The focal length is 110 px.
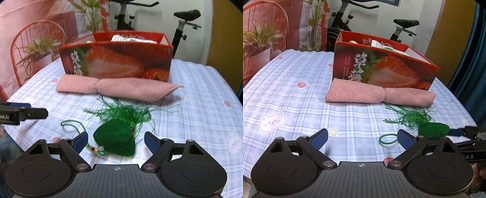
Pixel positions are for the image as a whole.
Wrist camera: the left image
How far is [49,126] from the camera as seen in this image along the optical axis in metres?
0.24

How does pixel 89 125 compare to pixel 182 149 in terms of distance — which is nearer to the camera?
pixel 182 149

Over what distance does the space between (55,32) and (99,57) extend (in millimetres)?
632

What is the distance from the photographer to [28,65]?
531mm

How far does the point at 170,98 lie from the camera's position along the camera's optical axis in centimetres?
27.7

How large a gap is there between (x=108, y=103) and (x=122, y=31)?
0.34 metres

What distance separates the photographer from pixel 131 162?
16.9 cm

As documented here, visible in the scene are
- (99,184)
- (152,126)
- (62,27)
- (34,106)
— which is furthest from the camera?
(62,27)

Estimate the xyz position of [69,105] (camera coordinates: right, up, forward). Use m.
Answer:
(-0.128, 0.002, 0.291)

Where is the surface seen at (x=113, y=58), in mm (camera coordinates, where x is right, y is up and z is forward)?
(-5, 119, 266)

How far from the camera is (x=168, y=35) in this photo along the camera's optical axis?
3.619 feet

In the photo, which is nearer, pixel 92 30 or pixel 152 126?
pixel 152 126

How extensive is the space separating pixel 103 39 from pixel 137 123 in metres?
0.42

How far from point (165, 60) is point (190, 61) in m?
1.31

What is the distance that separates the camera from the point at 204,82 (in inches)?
12.78

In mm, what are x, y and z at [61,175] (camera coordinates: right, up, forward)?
(-28, -35, 45)

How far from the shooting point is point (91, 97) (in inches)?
12.03

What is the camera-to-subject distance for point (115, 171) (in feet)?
0.18

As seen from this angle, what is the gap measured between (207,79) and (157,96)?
31.4 centimetres

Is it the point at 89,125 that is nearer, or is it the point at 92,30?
the point at 89,125

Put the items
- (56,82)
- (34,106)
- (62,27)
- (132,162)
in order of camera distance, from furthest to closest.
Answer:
(62,27) → (56,82) → (34,106) → (132,162)

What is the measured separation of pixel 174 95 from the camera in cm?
28.3

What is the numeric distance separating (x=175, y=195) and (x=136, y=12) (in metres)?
1.62
